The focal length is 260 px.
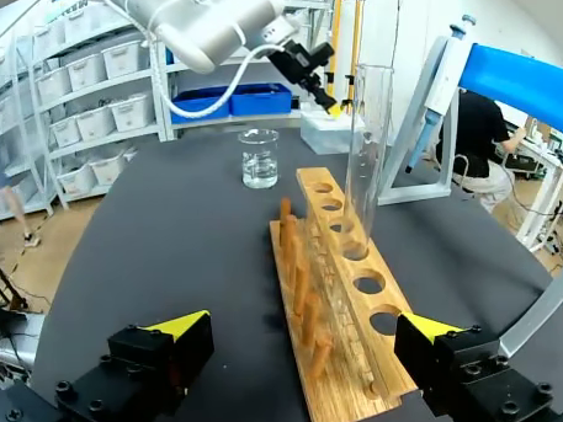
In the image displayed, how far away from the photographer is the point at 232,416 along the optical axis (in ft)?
0.487

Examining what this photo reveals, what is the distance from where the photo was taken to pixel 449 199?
1.291 ft

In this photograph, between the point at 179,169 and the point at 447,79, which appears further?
the point at 179,169

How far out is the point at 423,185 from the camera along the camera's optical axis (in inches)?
17.22

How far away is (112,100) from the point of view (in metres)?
1.744

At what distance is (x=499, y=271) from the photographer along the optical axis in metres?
0.248

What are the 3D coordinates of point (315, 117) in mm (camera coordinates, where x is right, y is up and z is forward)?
(74, 212, 557)

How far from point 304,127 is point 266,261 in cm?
39.5

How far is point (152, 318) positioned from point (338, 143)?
47.3 centimetres

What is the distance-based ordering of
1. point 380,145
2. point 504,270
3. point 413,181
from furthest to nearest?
point 413,181
point 504,270
point 380,145

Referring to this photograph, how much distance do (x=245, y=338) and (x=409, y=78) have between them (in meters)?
2.839

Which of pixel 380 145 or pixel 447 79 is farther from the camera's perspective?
pixel 447 79

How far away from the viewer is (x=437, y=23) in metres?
1.864

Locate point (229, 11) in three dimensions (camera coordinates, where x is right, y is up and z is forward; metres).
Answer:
(-0.080, 0.282, 0.283)

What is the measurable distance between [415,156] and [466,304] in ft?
0.618

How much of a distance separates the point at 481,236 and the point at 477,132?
122.5 cm

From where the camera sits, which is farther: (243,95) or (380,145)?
(243,95)

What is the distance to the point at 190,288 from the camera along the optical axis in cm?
25.5

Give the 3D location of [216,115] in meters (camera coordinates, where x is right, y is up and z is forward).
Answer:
(-0.455, 0.658, 1.665)

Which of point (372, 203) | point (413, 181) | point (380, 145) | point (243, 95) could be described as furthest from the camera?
point (243, 95)

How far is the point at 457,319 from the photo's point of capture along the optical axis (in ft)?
0.669

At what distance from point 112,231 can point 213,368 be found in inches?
10.67

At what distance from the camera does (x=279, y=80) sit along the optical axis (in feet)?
6.932
